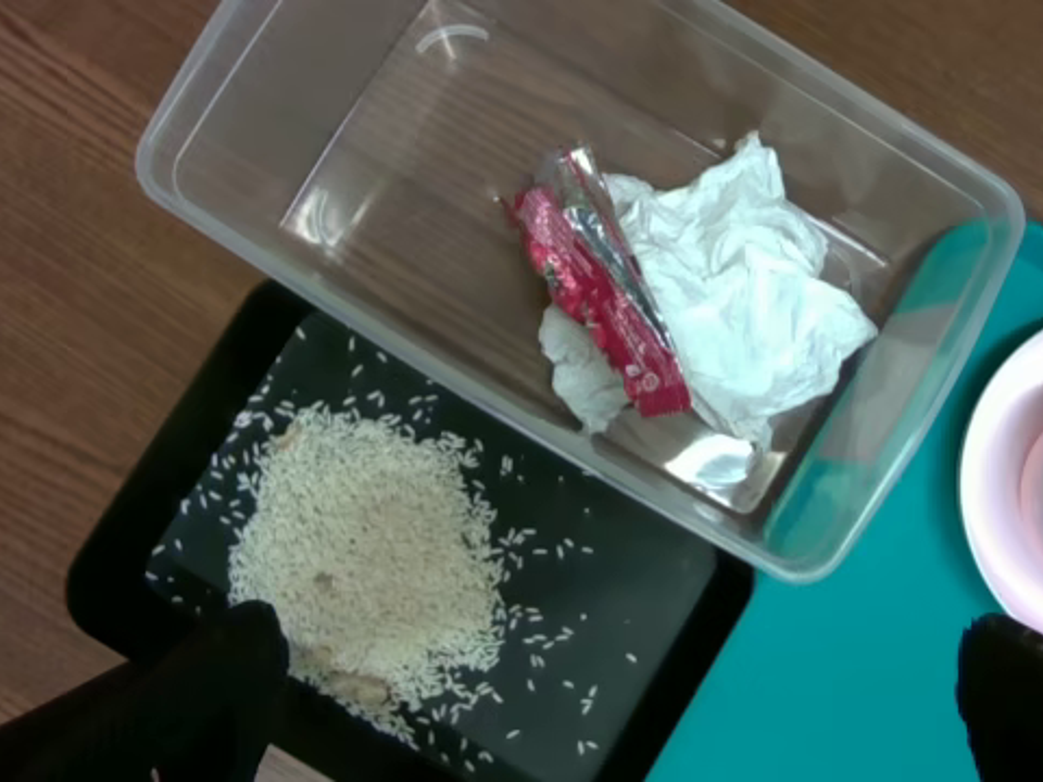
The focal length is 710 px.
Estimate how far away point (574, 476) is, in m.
0.36
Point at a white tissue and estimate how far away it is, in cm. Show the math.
Location: (765, 326)
Edge pixels: (705, 172), (799, 405)
Apparent size = √((799 − 705)² + (405 − 172)²) = 251 px
Actual size ≈ 12.4 cm
Distance from the camera = focal length × actual size ÷ apparent size = 710 × 12.4 ÷ 251 = 35.1 cm
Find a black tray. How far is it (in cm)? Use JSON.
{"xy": [659, 589], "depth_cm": 36.2}
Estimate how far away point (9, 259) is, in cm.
35.5
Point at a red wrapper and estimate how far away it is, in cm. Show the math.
Location: (563, 207)
Edge pixels: (543, 167), (649, 415)
Apparent size = √((649 − 543)² + (415 − 167)²) = 270 px
Actual size ≈ 12.4 cm
Distance from the camera = focal length × actual size ÷ apparent size = 710 × 12.4 ÷ 270 = 32.6 cm
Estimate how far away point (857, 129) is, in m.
0.30
